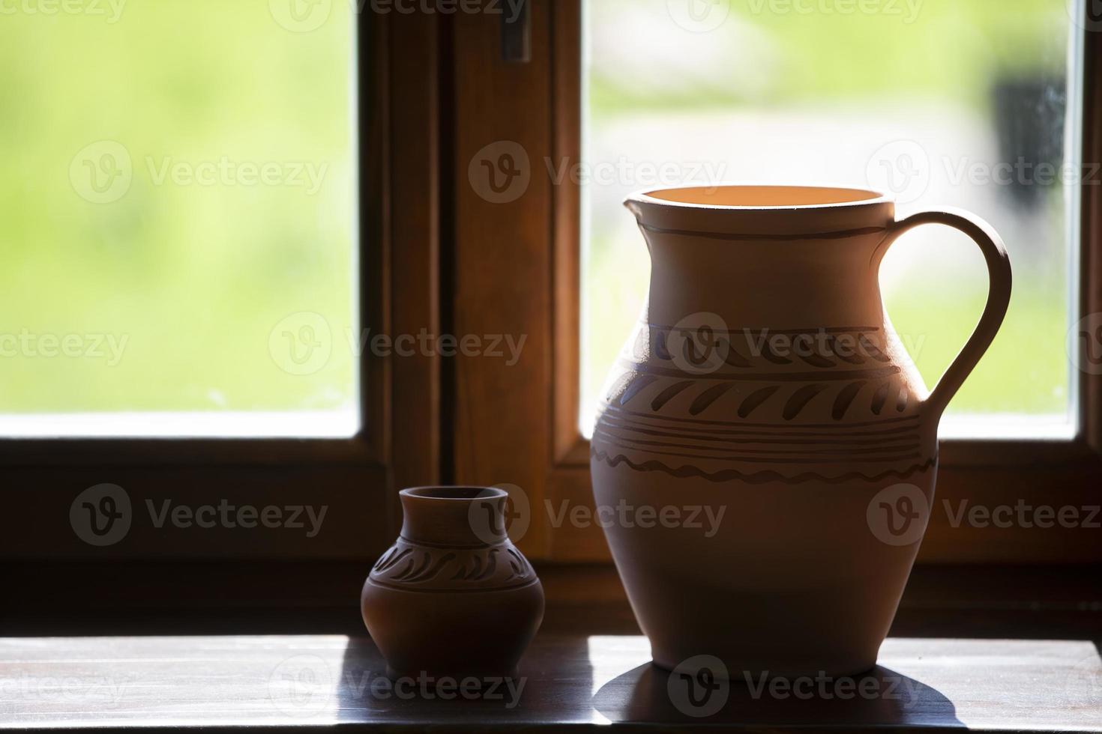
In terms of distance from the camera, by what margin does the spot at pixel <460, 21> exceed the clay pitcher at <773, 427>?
About 19.1 centimeters.
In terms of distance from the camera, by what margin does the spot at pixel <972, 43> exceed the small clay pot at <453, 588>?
About 17.9 centimeters.
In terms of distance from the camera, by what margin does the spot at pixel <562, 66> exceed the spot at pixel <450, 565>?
About 16.4 centimeters.
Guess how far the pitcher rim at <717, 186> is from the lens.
About 107.2 centimeters.
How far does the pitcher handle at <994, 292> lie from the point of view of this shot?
About 99.8 centimeters.
